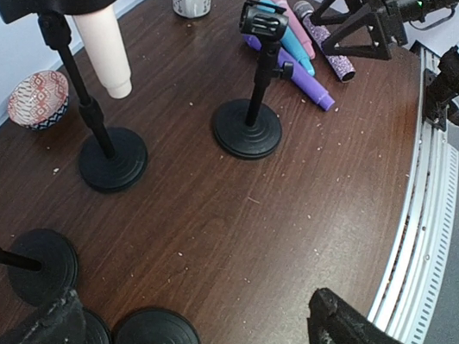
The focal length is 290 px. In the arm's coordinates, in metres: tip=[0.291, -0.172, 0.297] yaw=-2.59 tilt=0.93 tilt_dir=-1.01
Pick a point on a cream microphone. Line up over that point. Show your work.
Cream microphone: pixel (97, 28)
Spot straight below the gripper: (198, 307)
Gap right in the image ≈ -0.076 m
Gap up in the image ≈ 0.183 m
Image right, in the arm's axes = (cos(yaw), sin(yaw)) = (cos(-2.59), sin(-2.59)) = (-0.852, -0.524)
Image up, in the arm's axes = (-sin(yaw), cos(yaw)) = (0.524, -0.852)
Move = gap right × image right + gap up × image up = -0.076 × (-0.852, -0.524) + 0.183 × (0.524, -0.852) = (0.161, -0.116) m
New position = tip + move = (0.291, -0.172) + (0.161, -0.116) = (0.452, -0.288) m
Distance to move = √(0.161² + (-0.116)²) = 0.198 m
Lined up already (within 0.02 m)? 0.198 ≥ 0.02, so no
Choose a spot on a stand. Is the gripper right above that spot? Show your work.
Stand: pixel (246, 127)
Spot straight below the gripper: (198, 307)
Gap right in the image ≈ 0.075 m
Gap up in the image ≈ 0.266 m
Image right, in the arm's axes = (cos(yaw), sin(yaw)) = (cos(-2.59), sin(-2.59)) = (-0.852, -0.524)
Image up, in the arm's axes = (-sin(yaw), cos(yaw)) = (0.524, -0.852)
Move = gap right × image right + gap up × image up = 0.075 × (-0.852, -0.524) + 0.266 × (0.524, -0.852) = (0.075, -0.266) m
New position = tip + move = (0.291, -0.172) + (0.075, -0.266) = (0.366, -0.438) m
Distance to move = √(0.075² + (-0.266)²) = 0.276 m
Lined up (within 0.02 m)? 0.276 ≥ 0.02, so no
